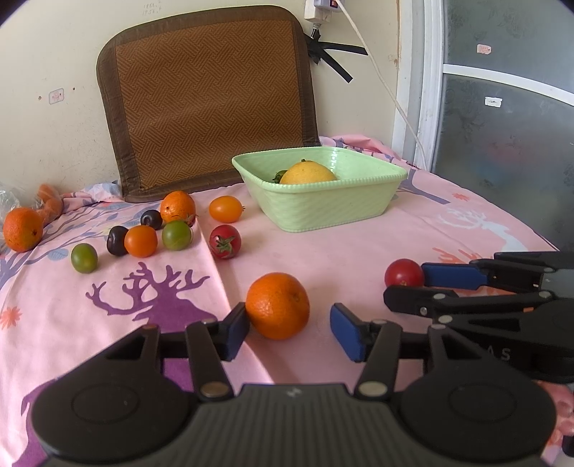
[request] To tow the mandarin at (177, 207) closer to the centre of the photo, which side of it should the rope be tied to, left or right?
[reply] right
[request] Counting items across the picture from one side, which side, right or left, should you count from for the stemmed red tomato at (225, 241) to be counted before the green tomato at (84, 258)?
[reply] right
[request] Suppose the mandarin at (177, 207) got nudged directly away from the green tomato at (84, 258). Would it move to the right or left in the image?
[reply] right
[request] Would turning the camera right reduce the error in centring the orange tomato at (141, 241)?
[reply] no
